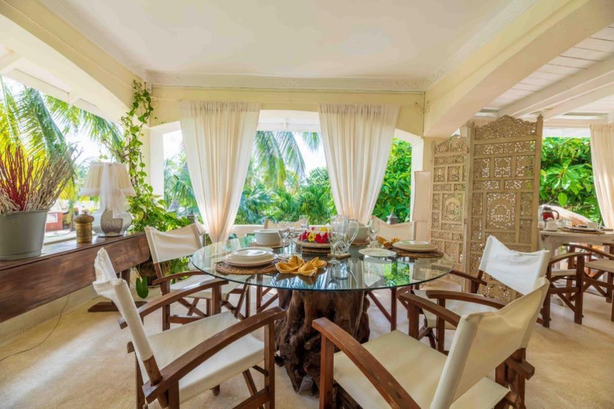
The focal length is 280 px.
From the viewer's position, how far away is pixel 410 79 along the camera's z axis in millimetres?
3674

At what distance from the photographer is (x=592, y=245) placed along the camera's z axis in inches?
155

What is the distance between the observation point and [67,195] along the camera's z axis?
3.35m

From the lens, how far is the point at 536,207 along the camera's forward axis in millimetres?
2576

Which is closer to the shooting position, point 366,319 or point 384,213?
point 366,319

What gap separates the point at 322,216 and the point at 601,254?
408 cm

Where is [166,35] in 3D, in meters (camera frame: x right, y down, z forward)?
(-1.36, -1.64, 2.70)

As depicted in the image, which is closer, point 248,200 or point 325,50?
point 325,50

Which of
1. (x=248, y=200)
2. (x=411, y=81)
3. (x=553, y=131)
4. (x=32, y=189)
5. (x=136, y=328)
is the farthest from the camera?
(x=248, y=200)

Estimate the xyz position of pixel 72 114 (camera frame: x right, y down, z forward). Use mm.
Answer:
(-3434, -1320, 4090)

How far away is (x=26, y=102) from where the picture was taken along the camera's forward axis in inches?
135

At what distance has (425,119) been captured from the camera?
3.81 meters

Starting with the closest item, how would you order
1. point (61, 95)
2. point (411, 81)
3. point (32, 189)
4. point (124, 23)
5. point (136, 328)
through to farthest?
point (136, 328) → point (32, 189) → point (124, 23) → point (61, 95) → point (411, 81)

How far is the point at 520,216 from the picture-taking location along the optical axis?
264 cm

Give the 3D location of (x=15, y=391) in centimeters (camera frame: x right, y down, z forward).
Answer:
(-168, 108, 161)

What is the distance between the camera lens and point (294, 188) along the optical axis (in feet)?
23.2

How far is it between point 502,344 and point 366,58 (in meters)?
3.10

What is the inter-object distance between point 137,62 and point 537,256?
4.14 meters

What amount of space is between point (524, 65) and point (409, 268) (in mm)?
2283

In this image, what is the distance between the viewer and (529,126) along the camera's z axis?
2.59 m

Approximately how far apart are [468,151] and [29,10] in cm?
390

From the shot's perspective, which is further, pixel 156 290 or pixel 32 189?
pixel 156 290

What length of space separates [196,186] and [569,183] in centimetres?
639
